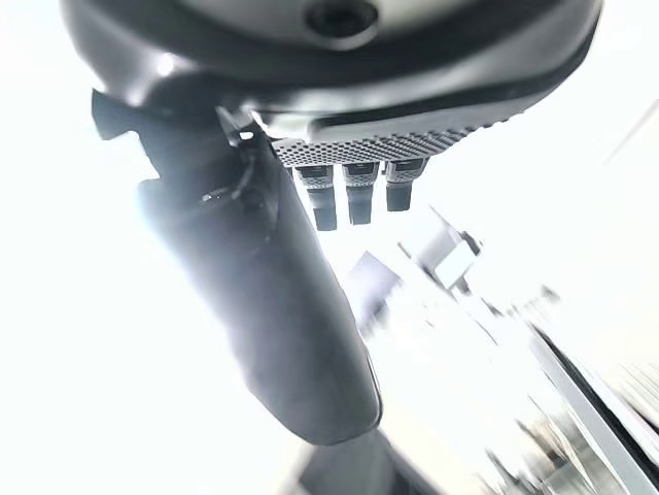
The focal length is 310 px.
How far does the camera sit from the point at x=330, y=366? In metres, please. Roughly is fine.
0.07
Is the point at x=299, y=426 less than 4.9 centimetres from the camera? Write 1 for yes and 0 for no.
0
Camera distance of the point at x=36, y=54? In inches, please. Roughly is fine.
11
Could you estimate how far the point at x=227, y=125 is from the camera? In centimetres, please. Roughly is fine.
5
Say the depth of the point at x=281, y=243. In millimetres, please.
62
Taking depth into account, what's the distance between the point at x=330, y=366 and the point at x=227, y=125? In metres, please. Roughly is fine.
0.06
